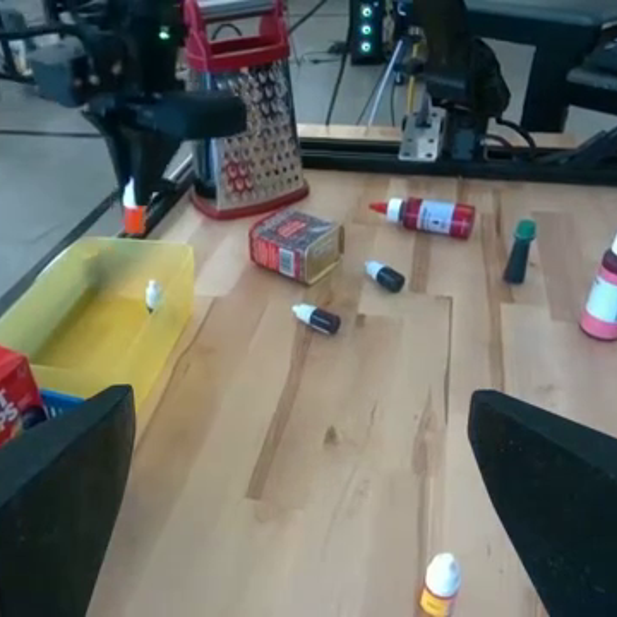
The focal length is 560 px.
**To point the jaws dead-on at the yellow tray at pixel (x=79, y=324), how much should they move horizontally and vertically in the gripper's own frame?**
You'd move 165 millimeters left and 119 millimeters down.

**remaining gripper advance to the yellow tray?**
Something like 359 millimeters.

